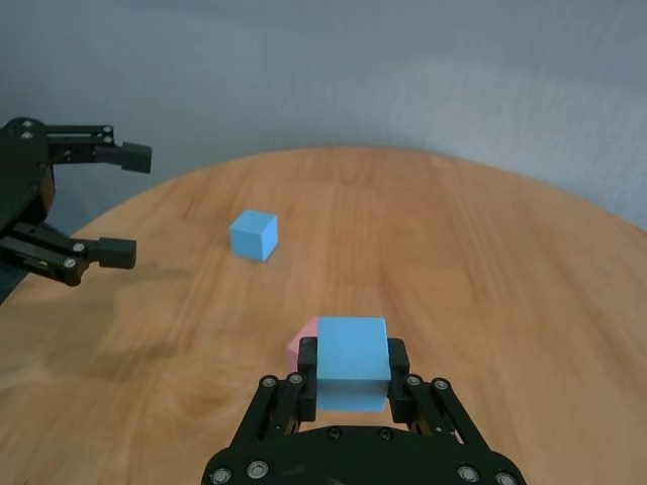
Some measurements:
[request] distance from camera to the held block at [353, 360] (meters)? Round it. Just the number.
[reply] 0.15
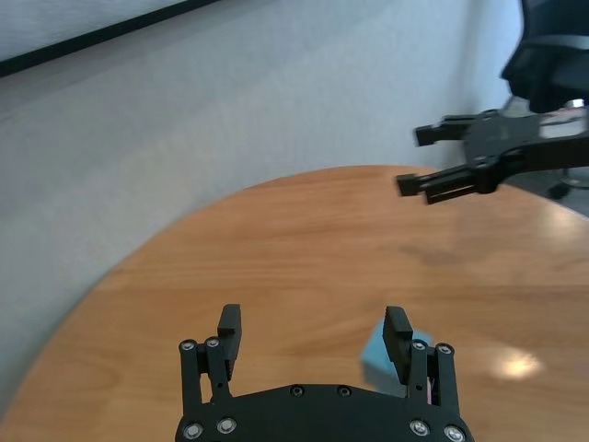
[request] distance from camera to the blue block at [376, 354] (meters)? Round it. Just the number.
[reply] 0.20
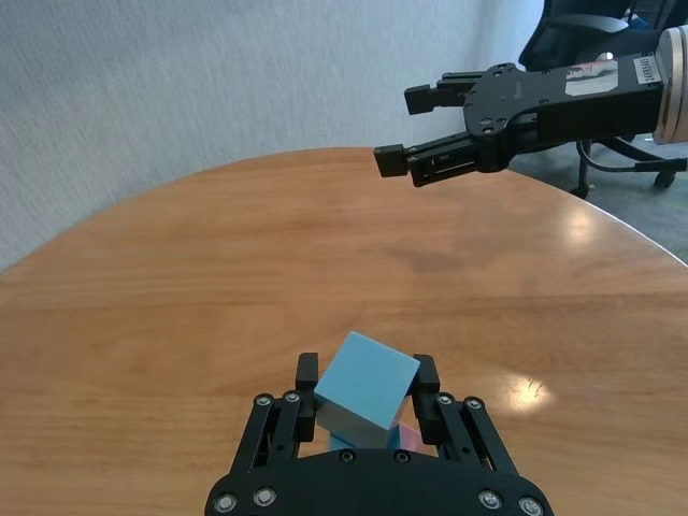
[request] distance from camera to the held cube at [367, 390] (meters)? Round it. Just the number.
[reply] 0.15
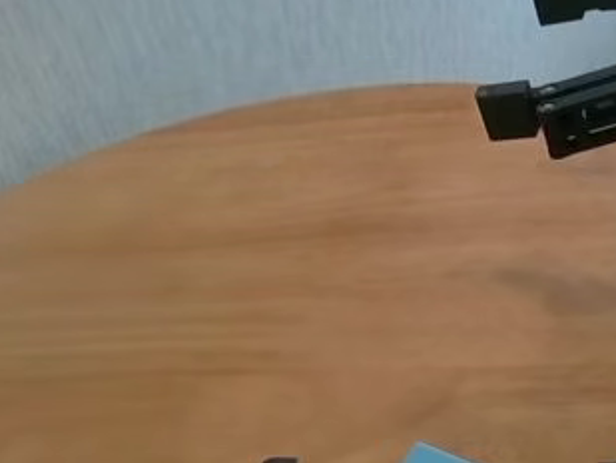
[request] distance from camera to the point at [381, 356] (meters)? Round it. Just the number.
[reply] 0.32
